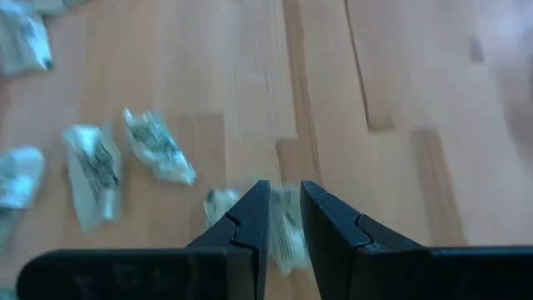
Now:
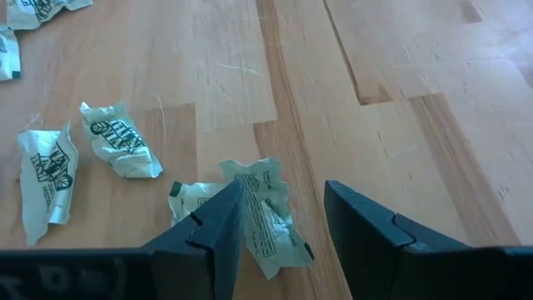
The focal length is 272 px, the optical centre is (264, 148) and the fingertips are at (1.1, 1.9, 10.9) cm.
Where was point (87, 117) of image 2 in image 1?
[130, 124]
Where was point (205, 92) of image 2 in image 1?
[232, 103]
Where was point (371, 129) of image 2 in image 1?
[375, 156]
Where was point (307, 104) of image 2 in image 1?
[324, 125]
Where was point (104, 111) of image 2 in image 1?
[145, 119]
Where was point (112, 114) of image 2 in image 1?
[151, 122]
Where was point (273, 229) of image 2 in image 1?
[290, 238]
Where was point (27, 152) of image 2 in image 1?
[74, 149]
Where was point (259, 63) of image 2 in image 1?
[283, 80]
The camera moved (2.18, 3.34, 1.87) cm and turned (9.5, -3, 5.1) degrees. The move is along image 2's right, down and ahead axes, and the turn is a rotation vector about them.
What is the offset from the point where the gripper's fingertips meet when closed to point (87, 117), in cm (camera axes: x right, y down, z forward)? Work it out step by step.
Same point in image 1: (130, 124)
Lens distortion: small
With the camera's turn undone = (130, 124) rotated by (-9.5, 3, -5.1) degrees = (147, 180)
Shift in y = 180 - 117 = 63 px
Pixels from centre = 180 - 148 = 32 px
Depth = (focal length × move down - pixels from centre × move ahead) / shift = (272 × 3.34 - 32 × 1.87) / 63 = (908.48 - 59.84) / 63 = 848.64 / 63 = 13.5 cm
Right of the camera = (x - centre x) × depth / focal length = (87 - 264) × 13.5 / 272 = -8.8 cm
Down from the camera = (y - centre y) × depth / focal length = (117 - 148) × 13.5 / 272 = -1.5 cm
From the fingertips = (right, down, depth) - fingertips = (-8.8, -1.5, 13.5) - (1.1, 1.9, 10.9) = (-9.9, -3.4, 2.6) cm
Would closing now pinch that exact spot? no
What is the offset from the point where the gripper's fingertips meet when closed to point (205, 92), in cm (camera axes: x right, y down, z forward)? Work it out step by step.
Same point in image 1: (232, 103)
Lens distortion: small
With the camera's turn undone = (232, 103) rotated by (-9.5, 3, -5.1) degrees = (245, 151)
Shift in y = 151 - 92 = 59 px
Pixels from centre = 151 - 148 = 3 px
Depth = (focal length × move down - pixels from centre × move ahead) / shift = (272 × 3.34 - 3 × 1.87) / 59 = (908.48 - 5.61) / 59 = 902.87 / 59 = 15.3 cm
Right of the camera = (x - centre x) × depth / focal length = (205 - 264) × 15.3 / 272 = -3.3 cm
Down from the camera = (y - centre y) × depth / focal length = (92 - 148) × 15.3 / 272 = -3.2 cm
From the fingertips = (right, down, depth) - fingertips = (-3.3, -3.2, 15.3) - (1.1, 1.9, 10.9) = (-4.4, -5.1, 4.4) cm
Would closing now pinch that exact spot? no
